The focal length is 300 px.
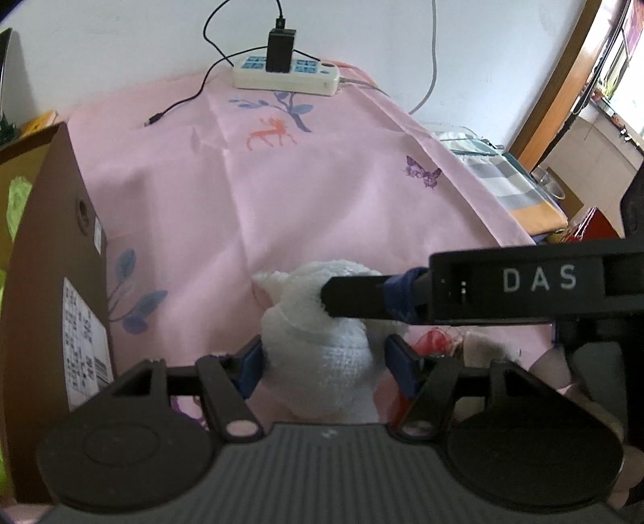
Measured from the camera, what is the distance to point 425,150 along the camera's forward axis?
1.157 feet

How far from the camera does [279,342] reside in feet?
0.411

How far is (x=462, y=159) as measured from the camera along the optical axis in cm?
58.2

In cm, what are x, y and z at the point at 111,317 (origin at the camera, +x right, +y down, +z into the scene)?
(-15.1, 3.4, 16.2)

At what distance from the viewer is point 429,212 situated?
0.286 meters

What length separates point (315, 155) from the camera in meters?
0.303

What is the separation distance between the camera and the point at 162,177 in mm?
241

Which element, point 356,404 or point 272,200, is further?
point 272,200

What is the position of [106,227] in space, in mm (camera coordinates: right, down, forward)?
(-190, -34, 199)

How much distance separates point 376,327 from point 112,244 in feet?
0.691

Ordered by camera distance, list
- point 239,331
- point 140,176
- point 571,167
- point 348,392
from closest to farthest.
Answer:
point 348,392 < point 239,331 < point 140,176 < point 571,167

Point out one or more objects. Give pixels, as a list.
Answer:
- cardboard box [52,282]

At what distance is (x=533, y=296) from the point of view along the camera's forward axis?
62mm

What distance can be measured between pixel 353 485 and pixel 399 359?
72 mm

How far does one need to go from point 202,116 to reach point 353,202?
0.224 m

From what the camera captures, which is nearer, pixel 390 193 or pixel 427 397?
pixel 427 397

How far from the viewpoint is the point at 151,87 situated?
1.151 ft

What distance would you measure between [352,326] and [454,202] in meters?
0.242
